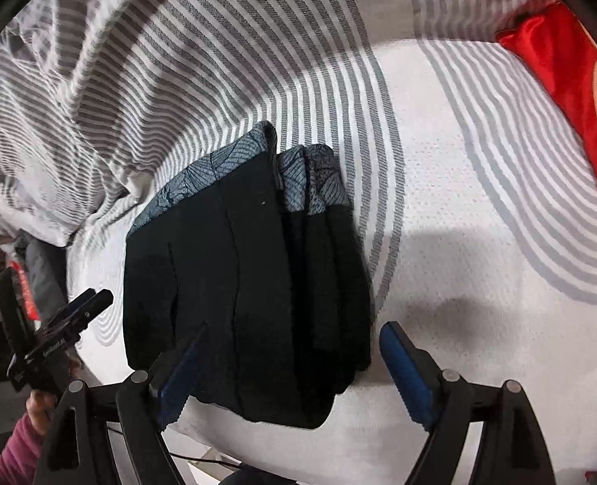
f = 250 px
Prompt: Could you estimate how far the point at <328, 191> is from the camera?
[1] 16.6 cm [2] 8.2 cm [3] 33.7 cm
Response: [1] 16.6 cm

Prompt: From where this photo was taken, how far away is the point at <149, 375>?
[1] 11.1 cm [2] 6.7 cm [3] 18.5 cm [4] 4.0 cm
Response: [2] 6.7 cm

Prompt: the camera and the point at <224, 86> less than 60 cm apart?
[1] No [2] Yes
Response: [2] Yes

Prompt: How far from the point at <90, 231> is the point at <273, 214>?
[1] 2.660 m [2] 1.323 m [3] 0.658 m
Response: [3] 0.658 m

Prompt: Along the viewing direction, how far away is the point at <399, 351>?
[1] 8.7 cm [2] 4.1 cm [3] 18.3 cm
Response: [1] 8.7 cm

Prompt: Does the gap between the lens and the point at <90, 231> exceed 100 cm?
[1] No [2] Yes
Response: [1] No

